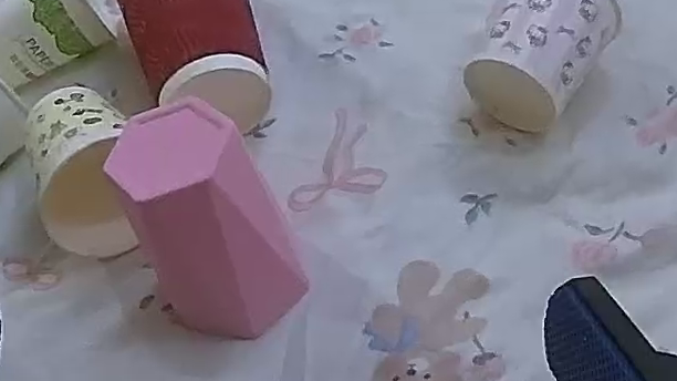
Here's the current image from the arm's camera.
> In photo terms, if a rope tied to the pink cup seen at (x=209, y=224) is pulled leftwards, does the pink cup move toward the centre or away from the centre?
away from the centre
> If the robot turned its wrist camera as little as possible so that the pink cup just slipped out of view, would it turn right or left?
right
